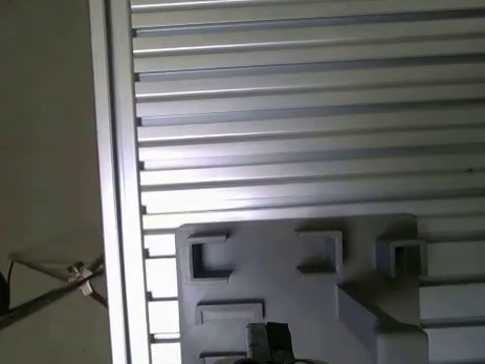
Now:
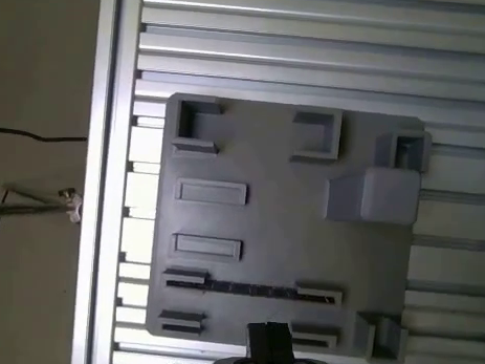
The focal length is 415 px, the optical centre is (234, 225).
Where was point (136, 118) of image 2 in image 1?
[148, 250]
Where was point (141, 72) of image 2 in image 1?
[146, 207]
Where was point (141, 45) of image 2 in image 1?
[142, 183]
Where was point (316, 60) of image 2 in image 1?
[308, 173]
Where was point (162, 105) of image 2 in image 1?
[171, 235]
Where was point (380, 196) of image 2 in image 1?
[394, 359]
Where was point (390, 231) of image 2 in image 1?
[399, 321]
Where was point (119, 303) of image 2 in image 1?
out of view
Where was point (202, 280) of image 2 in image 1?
out of view
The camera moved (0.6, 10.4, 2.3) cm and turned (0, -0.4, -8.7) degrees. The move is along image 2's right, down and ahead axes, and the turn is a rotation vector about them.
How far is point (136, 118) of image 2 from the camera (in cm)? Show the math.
Same point in image 1: (148, 250)
Lens distortion: small
Without the rotation = (148, 250) rotated by (0, 0.4, 8.7) degrees = (148, 237)
Parallax in y = 237 - 118 = 119 px
Pixels from centre = 237 - 225 = 12 px
Depth = (focal length * move down - pixels from centre * move ahead) / parallax = (415 * 10.4 - 12 * 2.3) / 119 = (4316 - 27.6) / 119 = 4288.4 / 119 = 36.0 cm
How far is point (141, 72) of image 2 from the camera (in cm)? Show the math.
Same point in image 1: (146, 207)
Lens distortion: small
Without the rotation = (146, 207) rotated by (0, 0.4, 8.7) degrees = (153, 194)
Parallax in y = 194 - 72 = 122 px
Pixels from centre = 194 - 225 = -31 px
Depth = (focal length * move down - pixels from centre * move ahead) / parallax = (415 * 10.4 - (-31) * 2.3) / 122 = (4316 - (-71.3)) / 122 = 4387.3 / 122 = 36.0 cm
